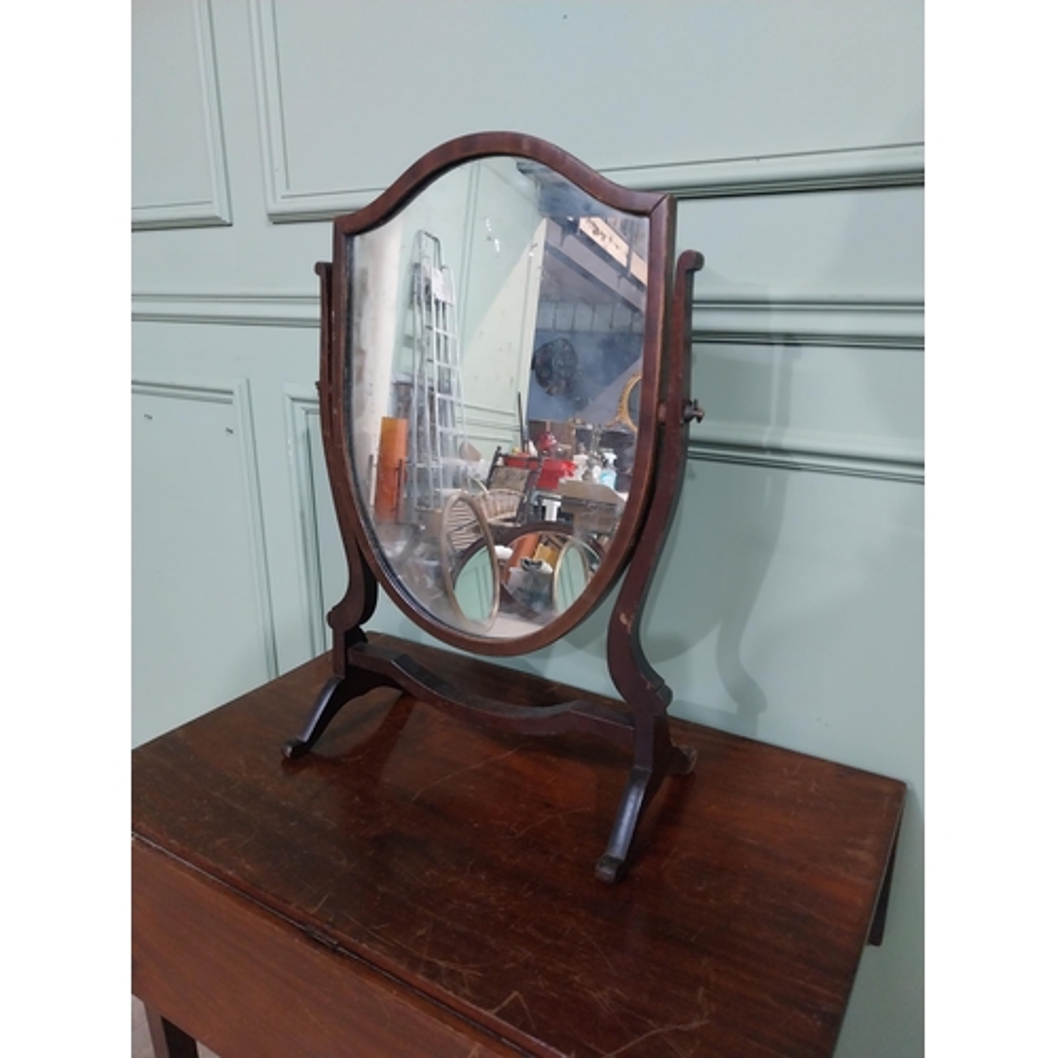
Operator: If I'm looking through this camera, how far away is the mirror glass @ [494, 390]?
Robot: 79 cm.
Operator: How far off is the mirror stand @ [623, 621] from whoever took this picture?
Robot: 75 cm.
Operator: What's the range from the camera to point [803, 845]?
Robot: 75 cm.
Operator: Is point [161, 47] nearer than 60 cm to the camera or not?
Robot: No.
